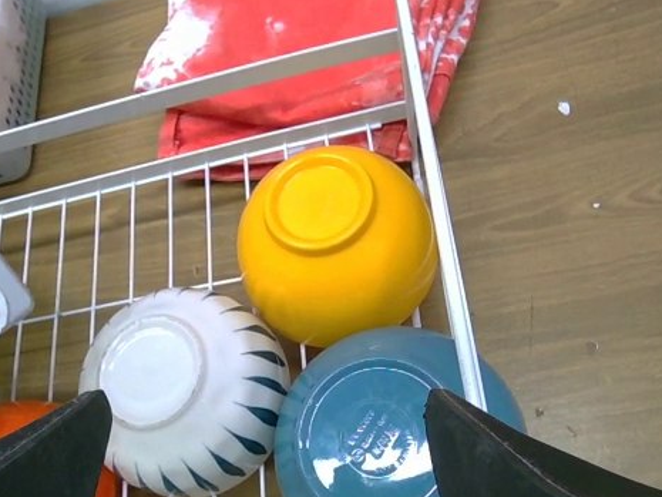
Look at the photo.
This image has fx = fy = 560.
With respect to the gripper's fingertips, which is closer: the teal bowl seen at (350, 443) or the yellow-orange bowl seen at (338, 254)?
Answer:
The teal bowl
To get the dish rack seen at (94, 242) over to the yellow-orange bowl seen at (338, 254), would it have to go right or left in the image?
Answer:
Right
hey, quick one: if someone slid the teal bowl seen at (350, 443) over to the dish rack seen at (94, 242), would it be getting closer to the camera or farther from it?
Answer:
Farther
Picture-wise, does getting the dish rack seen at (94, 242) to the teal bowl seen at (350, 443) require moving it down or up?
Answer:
Down
